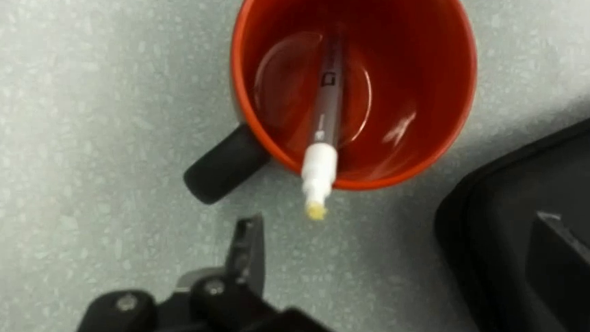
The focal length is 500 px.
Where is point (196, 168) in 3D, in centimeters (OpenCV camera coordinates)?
(-3.6, 0.1, 18.4)

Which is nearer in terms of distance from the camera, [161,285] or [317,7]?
[317,7]

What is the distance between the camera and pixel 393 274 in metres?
0.264

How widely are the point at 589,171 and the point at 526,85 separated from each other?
0.072m

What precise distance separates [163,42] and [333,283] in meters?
0.148

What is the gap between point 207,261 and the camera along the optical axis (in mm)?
248

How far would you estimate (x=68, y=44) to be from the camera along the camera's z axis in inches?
9.38

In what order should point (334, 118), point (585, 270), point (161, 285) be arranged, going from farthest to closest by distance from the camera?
1. point (161, 285)
2. point (334, 118)
3. point (585, 270)

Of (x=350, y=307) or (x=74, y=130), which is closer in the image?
(x=74, y=130)

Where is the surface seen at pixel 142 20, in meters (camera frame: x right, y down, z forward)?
(-0.074, -0.071, 0.245)

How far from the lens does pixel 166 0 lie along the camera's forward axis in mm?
247

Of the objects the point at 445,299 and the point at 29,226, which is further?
the point at 445,299

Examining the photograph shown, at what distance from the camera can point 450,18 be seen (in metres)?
0.184

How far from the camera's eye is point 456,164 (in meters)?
0.272

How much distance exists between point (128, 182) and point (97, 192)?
15 millimetres

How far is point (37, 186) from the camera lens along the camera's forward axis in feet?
0.770

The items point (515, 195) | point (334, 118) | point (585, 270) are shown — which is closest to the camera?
point (585, 270)

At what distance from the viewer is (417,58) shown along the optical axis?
210 millimetres

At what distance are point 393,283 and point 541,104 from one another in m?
0.131

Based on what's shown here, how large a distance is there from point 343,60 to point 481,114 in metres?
0.099

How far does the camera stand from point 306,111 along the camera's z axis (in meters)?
0.248

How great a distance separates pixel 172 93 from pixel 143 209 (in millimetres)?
58

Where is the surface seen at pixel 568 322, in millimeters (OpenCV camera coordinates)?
(74, 43, 136)
